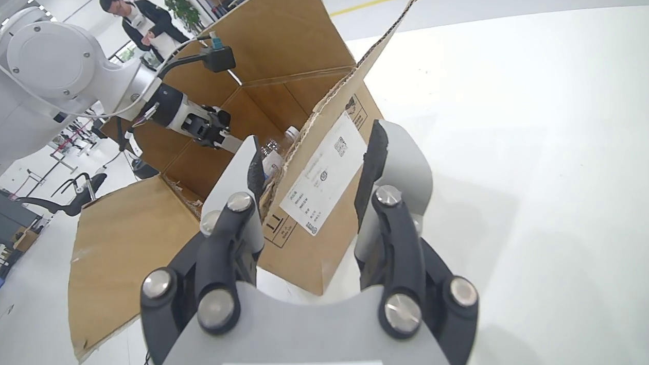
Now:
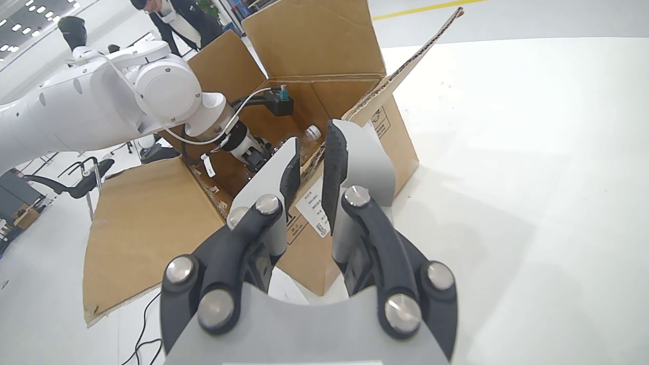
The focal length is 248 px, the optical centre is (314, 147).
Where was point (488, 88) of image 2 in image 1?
[462, 70]
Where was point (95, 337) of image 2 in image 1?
[105, 351]
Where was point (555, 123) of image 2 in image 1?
[528, 99]
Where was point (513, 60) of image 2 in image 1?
[486, 40]
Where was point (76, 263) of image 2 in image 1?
hidden
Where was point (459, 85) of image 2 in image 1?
[435, 69]
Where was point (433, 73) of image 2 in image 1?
[409, 60]
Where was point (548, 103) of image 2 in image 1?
[521, 80]
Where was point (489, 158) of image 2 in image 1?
[465, 139]
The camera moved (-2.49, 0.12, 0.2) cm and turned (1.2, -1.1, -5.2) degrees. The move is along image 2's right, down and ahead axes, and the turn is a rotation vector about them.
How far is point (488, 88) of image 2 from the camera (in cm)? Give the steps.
In image 1: (462, 70)
Lens distortion: too large to triangulate
Depth by eye ≈ 41.2 cm
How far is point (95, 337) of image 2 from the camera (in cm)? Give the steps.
In image 1: (105, 351)
Lens distortion: too large to triangulate
Depth by eye ≈ 140.1 cm
